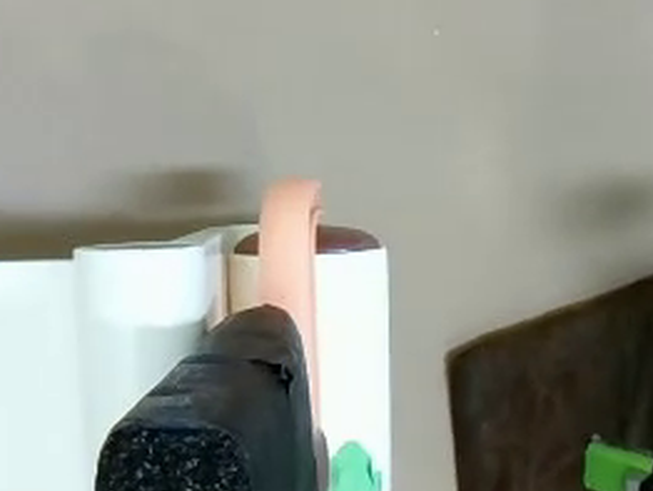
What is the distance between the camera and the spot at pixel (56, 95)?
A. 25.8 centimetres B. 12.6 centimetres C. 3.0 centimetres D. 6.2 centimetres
A. 25.8 centimetres
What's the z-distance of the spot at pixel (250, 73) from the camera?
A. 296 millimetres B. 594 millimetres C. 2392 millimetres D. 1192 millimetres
A. 296 millimetres
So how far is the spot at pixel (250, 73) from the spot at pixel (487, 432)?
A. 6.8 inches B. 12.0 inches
A. 6.8 inches
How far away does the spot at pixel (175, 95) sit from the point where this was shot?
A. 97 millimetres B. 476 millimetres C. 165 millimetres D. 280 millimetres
D. 280 millimetres
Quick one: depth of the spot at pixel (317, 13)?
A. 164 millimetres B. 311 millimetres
B. 311 millimetres
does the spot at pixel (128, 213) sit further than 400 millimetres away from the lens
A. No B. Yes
A. No
